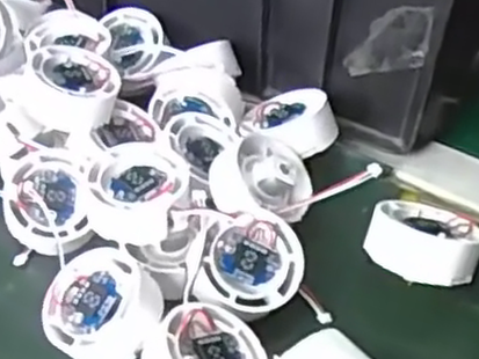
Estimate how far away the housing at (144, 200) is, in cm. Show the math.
Edges: (138, 142), (138, 246)
True span ~ 5.5 cm
Apparent span = 246 - 142 = 104 px
Focal length ~ 790 px
Depth = focal length * true span / apparent span = 790 * 5.5 / 104 = 41.8 cm
